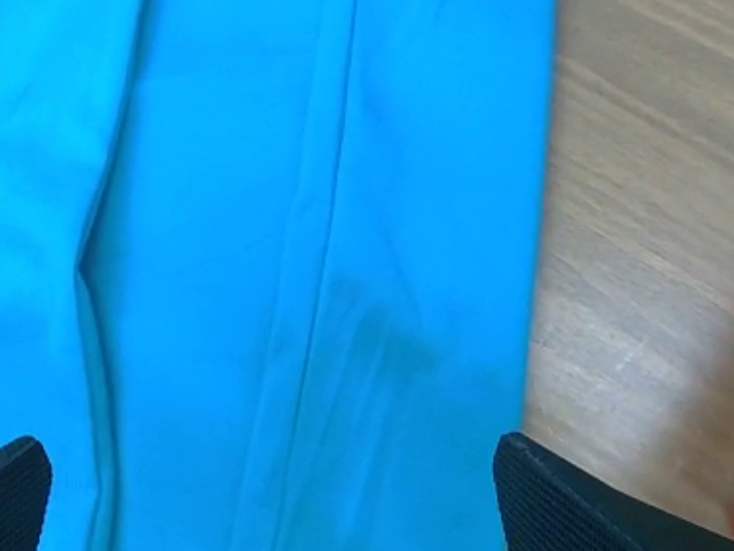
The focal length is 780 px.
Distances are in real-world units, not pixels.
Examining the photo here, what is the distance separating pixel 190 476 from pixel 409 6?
0.588ft

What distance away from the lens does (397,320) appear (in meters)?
0.26

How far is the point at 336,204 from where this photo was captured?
0.27 meters

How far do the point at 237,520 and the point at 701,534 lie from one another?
7.69 inches

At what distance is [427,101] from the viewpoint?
10.55 inches

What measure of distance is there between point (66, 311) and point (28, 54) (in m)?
0.10

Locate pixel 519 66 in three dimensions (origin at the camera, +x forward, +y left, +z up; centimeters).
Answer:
(26.5, -4.9, 6.7)

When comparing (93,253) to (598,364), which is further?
(93,253)

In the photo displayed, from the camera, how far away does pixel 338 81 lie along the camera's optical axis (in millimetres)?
274

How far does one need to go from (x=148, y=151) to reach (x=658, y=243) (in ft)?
0.58

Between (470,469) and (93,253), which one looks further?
(93,253)

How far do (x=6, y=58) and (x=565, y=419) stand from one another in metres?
0.24

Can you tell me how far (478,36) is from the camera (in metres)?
0.27

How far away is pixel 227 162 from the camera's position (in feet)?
0.91

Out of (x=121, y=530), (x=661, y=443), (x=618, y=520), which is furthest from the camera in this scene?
(x=121, y=530)

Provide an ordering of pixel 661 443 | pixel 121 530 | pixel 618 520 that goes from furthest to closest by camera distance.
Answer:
pixel 121 530, pixel 661 443, pixel 618 520

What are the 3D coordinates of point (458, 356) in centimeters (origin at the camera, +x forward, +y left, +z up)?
(25.7, -3.0, -2.7)

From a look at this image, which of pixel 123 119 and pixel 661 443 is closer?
pixel 661 443

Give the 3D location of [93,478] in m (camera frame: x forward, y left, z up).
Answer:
(0.271, 0.100, -0.074)

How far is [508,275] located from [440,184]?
3.7 cm

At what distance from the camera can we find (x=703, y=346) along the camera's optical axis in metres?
0.25

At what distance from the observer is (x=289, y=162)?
273 mm

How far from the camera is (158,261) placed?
27.6 centimetres
